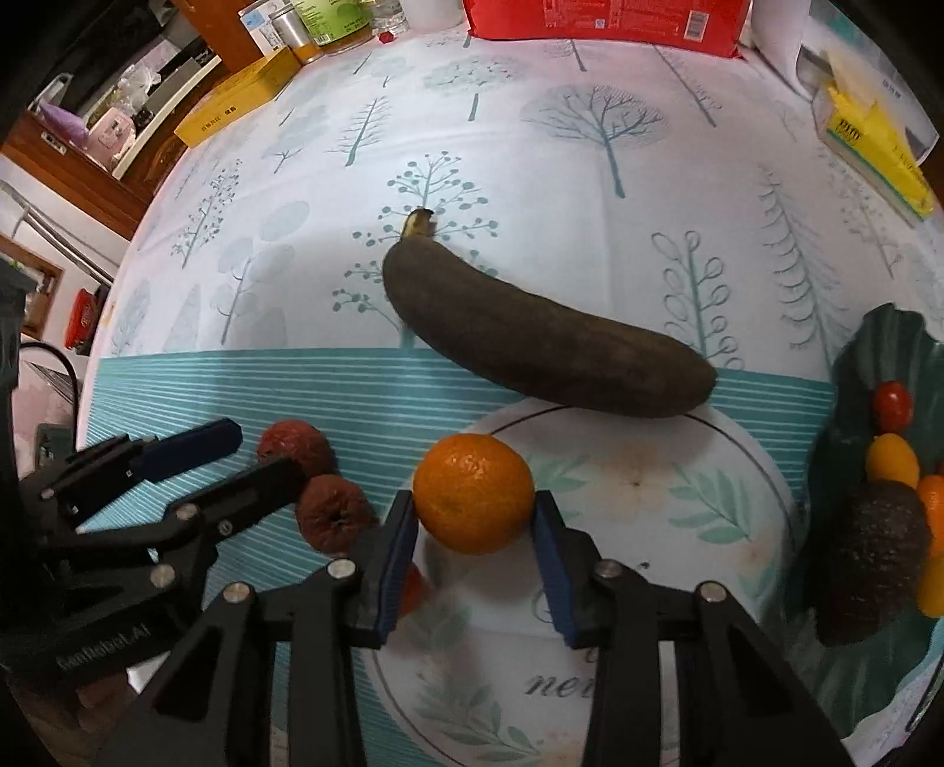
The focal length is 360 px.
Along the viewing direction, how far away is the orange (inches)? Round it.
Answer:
roughly 4 in
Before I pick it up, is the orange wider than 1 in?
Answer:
yes
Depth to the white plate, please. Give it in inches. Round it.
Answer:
roughly 4 in
